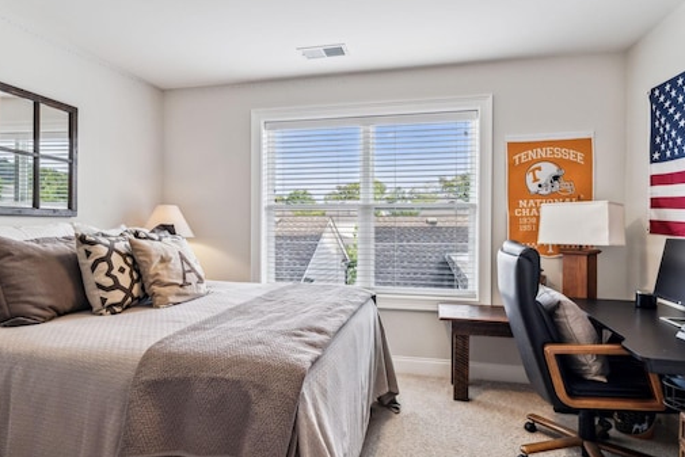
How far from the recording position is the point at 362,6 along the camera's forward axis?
2350 millimetres

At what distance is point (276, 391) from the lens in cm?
124

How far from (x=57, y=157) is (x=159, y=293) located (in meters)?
1.43

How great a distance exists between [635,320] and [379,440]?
149 centimetres

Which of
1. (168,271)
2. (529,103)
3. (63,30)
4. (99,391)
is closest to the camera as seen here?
(99,391)

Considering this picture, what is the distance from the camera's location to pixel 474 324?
2.76 m

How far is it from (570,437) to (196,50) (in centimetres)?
338

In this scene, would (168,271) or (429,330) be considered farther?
(429,330)

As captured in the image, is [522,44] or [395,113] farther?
[395,113]

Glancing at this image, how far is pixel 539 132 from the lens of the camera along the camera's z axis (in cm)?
311

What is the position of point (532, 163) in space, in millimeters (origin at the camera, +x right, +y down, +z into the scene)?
(1455, -500, 3122)

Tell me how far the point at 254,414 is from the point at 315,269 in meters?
2.38

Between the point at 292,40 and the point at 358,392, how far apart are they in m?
2.29

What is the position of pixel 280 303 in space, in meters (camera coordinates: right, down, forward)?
(-0.33, 0.39, 2.14)

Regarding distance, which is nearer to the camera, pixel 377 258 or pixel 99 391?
pixel 99 391

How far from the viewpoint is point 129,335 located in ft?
5.15

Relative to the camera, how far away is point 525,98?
313 cm

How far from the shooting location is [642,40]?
2.77 metres

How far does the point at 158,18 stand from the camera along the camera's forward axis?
97.4 inches

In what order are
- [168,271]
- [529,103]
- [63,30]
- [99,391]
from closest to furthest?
1. [99,391]
2. [168,271]
3. [63,30]
4. [529,103]

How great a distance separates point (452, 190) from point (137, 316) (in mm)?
2468

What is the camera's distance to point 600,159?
3.02 metres

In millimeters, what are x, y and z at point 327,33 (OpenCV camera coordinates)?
(-100, -1302, 2689)
